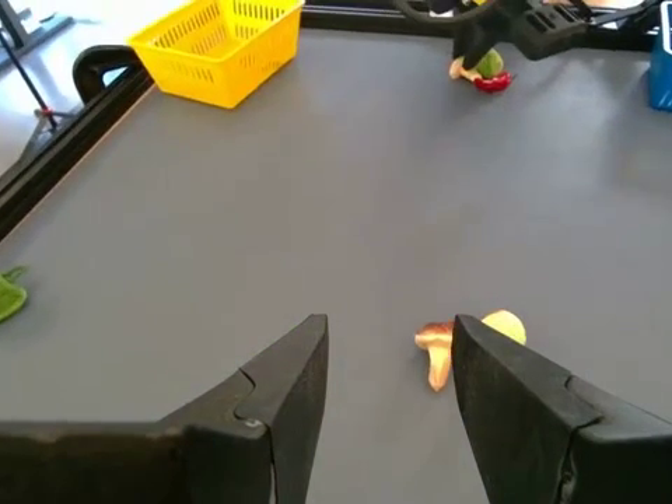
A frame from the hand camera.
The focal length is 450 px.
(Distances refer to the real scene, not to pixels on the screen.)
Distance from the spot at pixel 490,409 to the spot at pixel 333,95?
411 mm.
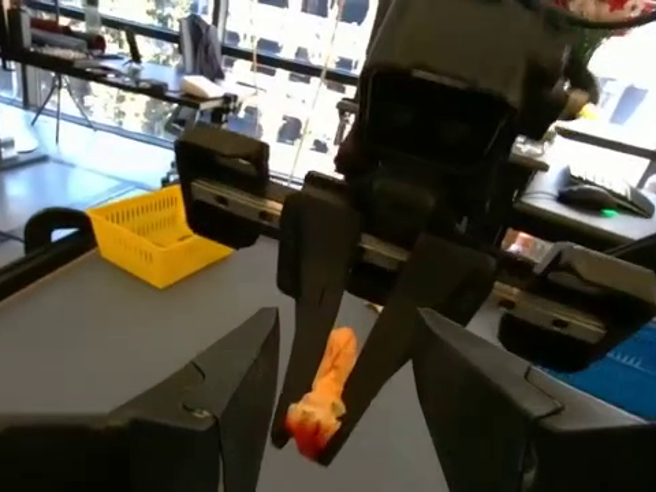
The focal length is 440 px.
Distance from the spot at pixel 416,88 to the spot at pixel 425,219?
48 mm.
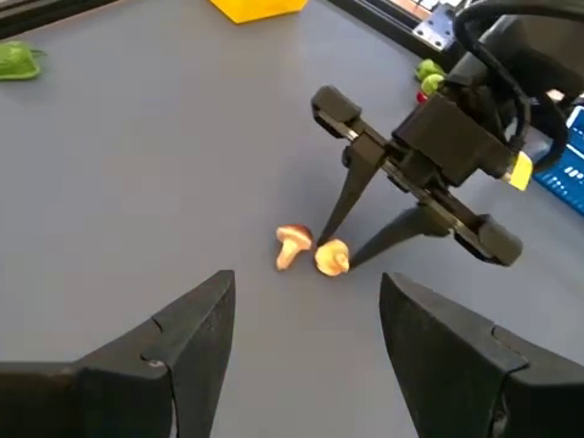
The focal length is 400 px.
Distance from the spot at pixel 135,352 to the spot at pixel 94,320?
198 mm.
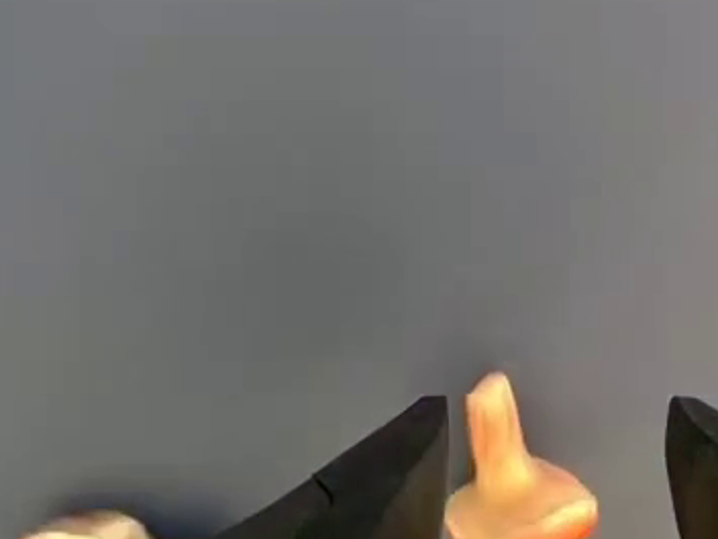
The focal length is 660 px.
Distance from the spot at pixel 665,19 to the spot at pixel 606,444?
88 mm.
